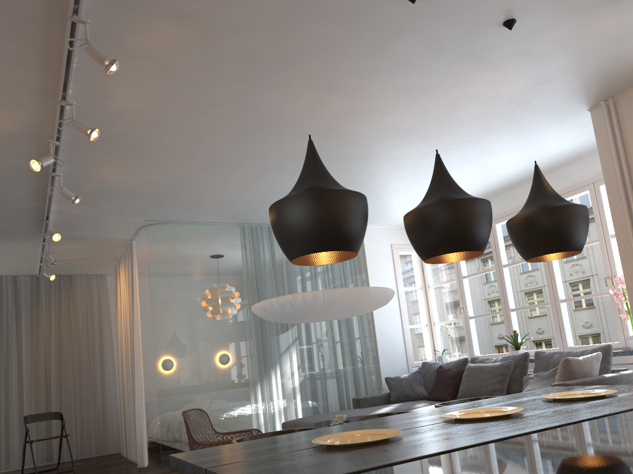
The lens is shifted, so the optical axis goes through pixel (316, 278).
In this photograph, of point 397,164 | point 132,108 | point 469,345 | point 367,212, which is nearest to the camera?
point 367,212

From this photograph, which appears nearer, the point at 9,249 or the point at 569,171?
the point at 569,171

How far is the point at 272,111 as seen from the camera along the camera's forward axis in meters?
3.87

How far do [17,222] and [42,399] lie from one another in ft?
11.0

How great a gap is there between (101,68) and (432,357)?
576cm

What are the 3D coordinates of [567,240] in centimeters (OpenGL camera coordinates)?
(126, 19, -275)

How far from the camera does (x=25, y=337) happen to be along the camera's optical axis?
789 centimetres

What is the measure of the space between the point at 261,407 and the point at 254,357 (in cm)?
58

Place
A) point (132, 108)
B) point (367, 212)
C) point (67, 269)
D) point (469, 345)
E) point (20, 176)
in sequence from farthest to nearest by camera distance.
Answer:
1. point (67, 269)
2. point (469, 345)
3. point (20, 176)
4. point (132, 108)
5. point (367, 212)

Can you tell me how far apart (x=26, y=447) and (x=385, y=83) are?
278 inches

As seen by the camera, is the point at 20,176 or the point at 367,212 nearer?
the point at 367,212

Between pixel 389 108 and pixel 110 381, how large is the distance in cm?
631

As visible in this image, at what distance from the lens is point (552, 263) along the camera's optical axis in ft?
19.4

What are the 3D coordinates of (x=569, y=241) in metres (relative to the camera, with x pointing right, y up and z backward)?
(1.27, 0.18, -2.75)

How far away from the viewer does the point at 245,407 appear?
6.20 metres

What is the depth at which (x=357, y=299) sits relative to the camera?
5017 millimetres

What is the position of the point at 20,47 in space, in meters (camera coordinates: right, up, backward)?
(-1.54, 1.21, -2.85)

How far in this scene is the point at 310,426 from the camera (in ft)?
15.7

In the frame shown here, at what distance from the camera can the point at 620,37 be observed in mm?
3421

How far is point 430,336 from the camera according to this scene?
7.63 metres

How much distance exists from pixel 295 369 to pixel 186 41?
4361 millimetres

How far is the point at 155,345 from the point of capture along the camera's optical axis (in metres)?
5.87

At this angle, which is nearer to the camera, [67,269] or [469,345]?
[469,345]
